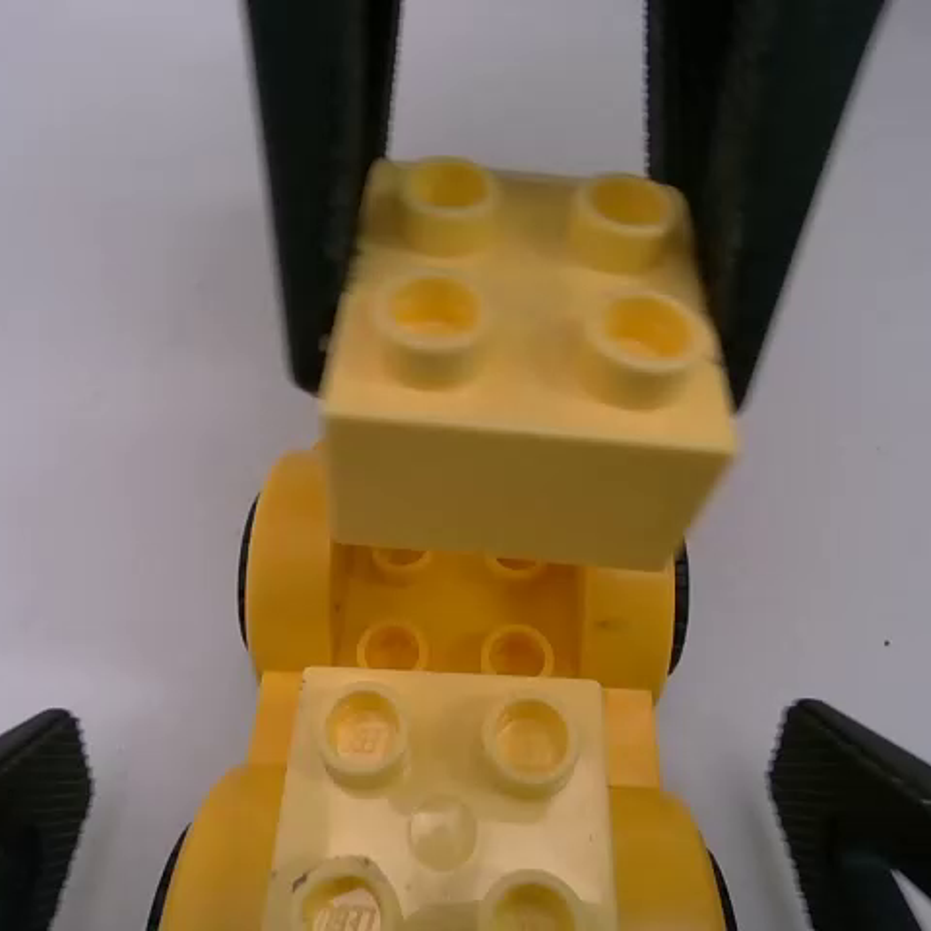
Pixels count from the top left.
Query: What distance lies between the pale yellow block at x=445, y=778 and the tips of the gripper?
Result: 2.0 cm
